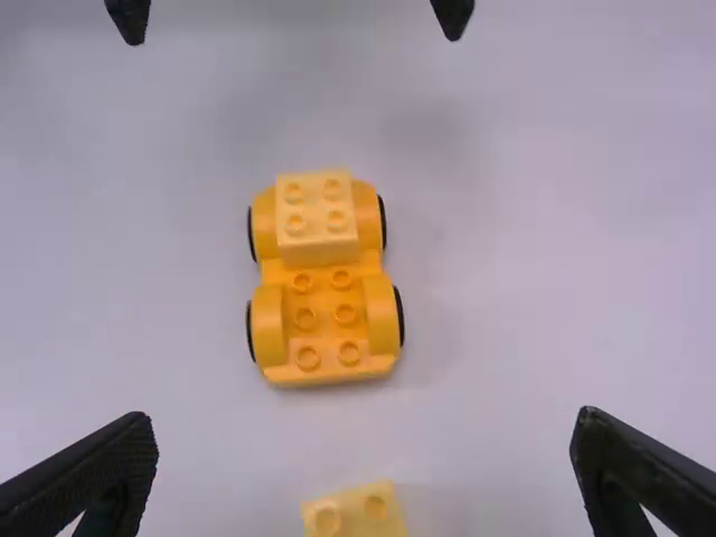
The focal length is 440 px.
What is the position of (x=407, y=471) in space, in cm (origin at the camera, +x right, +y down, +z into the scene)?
(1.9, 7.6, 16.8)

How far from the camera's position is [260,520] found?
6.29 inches

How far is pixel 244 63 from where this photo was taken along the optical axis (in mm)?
285

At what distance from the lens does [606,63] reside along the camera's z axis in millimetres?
288

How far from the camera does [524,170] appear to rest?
0.792ft

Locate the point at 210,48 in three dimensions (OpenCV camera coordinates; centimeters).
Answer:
(-10.0, -15.1, 29.2)

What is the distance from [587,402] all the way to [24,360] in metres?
0.24

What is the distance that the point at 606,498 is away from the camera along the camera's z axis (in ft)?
0.27

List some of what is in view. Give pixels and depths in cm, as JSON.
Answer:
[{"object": "loose block", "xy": [355, 512], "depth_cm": 14.5}]

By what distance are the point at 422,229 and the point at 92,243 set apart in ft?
0.54

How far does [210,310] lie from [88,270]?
0.07 m

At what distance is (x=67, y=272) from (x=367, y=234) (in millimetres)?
147

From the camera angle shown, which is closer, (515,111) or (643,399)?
(643,399)

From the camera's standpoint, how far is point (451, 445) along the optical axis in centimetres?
17.3

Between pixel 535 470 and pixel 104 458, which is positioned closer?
pixel 104 458

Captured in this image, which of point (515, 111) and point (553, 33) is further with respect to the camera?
point (553, 33)

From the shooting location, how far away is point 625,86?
0.906 feet

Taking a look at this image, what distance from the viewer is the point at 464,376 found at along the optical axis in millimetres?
186
